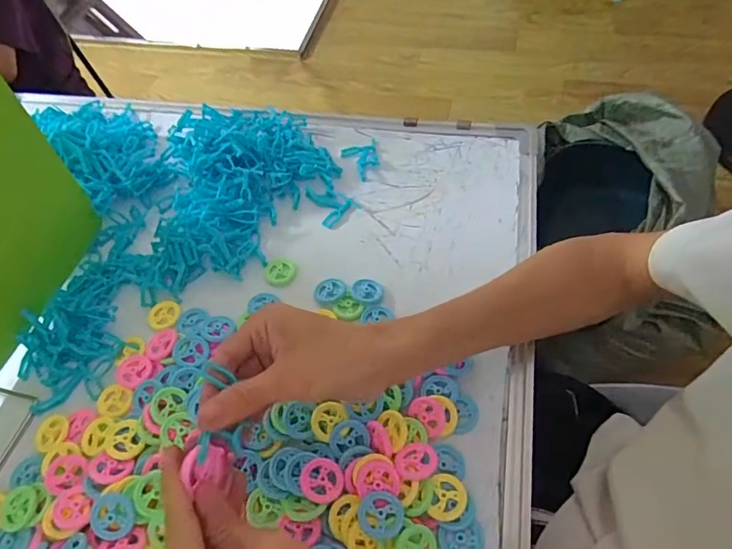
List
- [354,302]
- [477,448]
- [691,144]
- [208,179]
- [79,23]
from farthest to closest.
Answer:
[79,23] > [691,144] > [208,179] > [354,302] > [477,448]

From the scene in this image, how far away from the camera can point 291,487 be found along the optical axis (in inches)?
13.18

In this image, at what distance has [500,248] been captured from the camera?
0.47m

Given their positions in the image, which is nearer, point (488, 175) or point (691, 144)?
point (488, 175)

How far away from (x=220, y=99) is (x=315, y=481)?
1.48 meters

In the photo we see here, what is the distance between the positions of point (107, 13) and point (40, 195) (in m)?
2.46

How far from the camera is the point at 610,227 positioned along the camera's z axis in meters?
0.88

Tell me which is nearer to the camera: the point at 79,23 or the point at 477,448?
the point at 477,448

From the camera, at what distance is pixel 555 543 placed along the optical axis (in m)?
0.38

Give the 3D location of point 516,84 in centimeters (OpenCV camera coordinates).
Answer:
(44.3, -56.3, 143.7)

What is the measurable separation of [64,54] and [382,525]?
3.641 feet

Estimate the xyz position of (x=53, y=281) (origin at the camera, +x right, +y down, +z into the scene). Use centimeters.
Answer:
(-30.2, 0.7, 45.4)

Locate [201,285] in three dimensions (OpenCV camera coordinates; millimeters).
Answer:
(-159, 10, 456)

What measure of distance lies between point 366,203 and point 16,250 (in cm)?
33.6

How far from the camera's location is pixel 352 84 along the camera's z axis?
1.47 meters

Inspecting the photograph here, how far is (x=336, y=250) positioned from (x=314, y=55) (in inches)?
49.18

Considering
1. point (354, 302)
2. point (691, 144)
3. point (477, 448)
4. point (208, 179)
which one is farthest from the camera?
point (691, 144)

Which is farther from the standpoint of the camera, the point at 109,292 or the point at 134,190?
the point at 134,190

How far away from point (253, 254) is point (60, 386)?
7.91 inches

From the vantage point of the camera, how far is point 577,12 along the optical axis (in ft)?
5.19

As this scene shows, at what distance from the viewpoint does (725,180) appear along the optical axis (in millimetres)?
1136

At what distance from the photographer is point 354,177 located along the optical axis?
1.728ft

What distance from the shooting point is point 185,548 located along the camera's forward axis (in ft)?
0.72
